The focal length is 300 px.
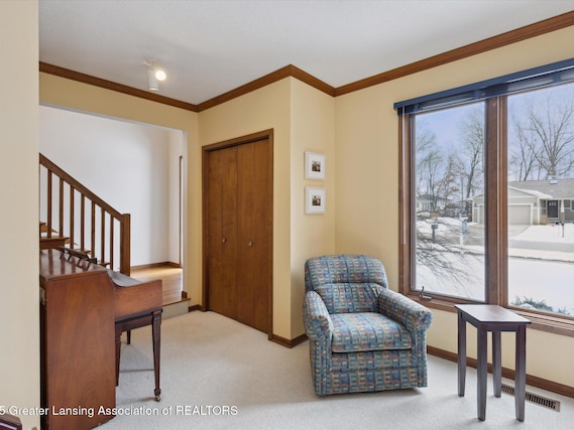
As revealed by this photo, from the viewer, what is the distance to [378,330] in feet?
6.73

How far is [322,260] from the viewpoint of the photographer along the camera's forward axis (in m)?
2.73

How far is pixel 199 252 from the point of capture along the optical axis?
393 centimetres

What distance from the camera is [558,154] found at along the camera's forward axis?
2107mm

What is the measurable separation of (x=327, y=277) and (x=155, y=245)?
14.8ft

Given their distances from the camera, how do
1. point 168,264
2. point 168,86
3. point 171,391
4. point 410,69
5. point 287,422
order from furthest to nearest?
point 168,264, point 168,86, point 410,69, point 171,391, point 287,422

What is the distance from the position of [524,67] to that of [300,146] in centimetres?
185

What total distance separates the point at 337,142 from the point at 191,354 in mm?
2555

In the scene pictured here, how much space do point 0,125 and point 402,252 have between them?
2.83 meters

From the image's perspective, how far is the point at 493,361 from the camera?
1.99 meters

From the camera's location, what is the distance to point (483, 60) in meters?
2.35

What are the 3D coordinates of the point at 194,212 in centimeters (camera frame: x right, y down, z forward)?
(-119, -3, 393)

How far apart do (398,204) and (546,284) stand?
4.11 ft

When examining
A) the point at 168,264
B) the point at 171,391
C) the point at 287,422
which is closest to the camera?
the point at 287,422

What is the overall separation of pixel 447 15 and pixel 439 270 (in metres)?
2.02

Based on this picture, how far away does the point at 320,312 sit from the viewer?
6.82 ft

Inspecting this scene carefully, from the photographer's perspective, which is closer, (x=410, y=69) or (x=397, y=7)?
(x=397, y=7)

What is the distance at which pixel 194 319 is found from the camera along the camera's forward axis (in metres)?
3.56

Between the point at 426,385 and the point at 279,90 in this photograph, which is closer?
the point at 426,385

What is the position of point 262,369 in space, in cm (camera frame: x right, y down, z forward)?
(-19, 125, 244)

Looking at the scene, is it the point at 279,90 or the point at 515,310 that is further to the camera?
the point at 279,90

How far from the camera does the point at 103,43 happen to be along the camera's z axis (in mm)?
2480

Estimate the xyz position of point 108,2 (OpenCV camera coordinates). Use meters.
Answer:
(-1.15, -1.38, 2.00)
